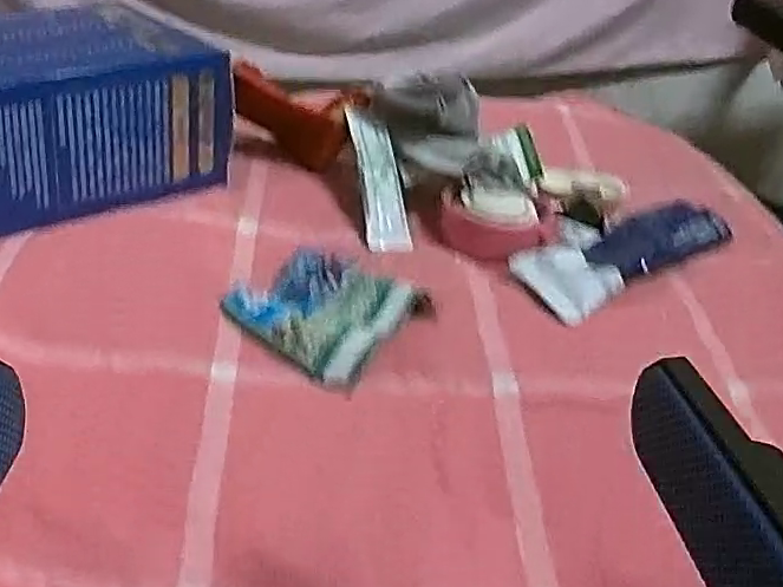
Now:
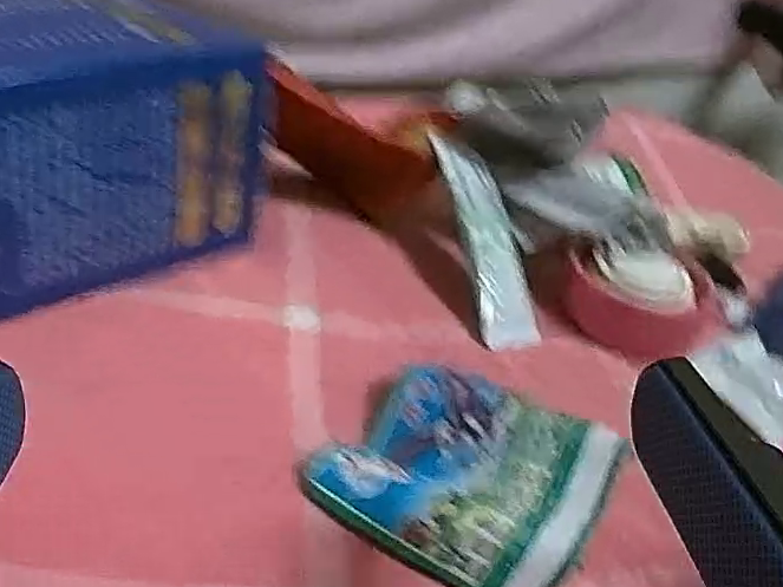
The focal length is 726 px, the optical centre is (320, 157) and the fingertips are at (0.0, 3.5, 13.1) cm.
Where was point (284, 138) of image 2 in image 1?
[251, 115]
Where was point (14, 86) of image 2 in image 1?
[67, 79]
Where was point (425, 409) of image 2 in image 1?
[306, 271]
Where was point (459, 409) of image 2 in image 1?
[324, 270]
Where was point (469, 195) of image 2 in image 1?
[367, 148]
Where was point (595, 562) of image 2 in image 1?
[399, 367]
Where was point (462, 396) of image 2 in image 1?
[328, 263]
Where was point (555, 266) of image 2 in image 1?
[434, 200]
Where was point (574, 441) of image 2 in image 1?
[386, 287]
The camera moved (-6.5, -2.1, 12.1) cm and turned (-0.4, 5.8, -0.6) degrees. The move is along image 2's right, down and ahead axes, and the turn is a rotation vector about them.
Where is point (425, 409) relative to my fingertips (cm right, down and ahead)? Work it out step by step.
In image 1: (306, 271)
Lens distortion: small
With the camera's turn undone = (306, 271) rotated by (0.4, -5.8, 0.6) degrees = (231, 266)
Parallax in x = 231 - 425 = -194 px
Pixels from centre = 231 - 320 = -89 px
Depth = (focal length * move right - pixels from centre * move ahead) / parallax = (726 * (-6.5) - (-89) * 12.1) / (-194) = (-4719 - (-1076.9)) / (-194) = -3642.1 / (-194) = 18.8 cm
Right of the camera ≈ 2.9 cm
Down from the camera ≈ 6.9 cm
Offset = (right, down, depth) - fingertips = (2.9, 6.9, 18.8) - (0.0, 3.5, 13.1) = (2.9, 3.4, 5.7) cm
Between the fingers? no
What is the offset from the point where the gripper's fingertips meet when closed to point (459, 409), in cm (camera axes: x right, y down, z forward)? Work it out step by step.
In image 1: (324, 270)
Lens distortion: large, but it has little effect on this depth
With the camera's turn undone = (324, 270) rotated by (0.4, -5.8, 0.6) degrees = (249, 265)
Parallax in x = 249 - 459 = -210 px
Pixels from centre = 249 - 320 = -71 px
Depth = (focal length * move right - pixels from centre * move ahead) / parallax = (726 * (-6.5) - (-71) * 12.1) / (-210) = (-4719 - (-859.1)) / (-210) = -3859.9 / (-210) = 18.4 cm
Right of the camera ≈ 3.7 cm
Down from the camera ≈ 6.8 cm
Offset = (right, down, depth) - fingertips = (3.7, 6.8, 18.4) - (0.0, 3.5, 13.1) = (3.7, 3.3, 5.3) cm
Between the fingers? no
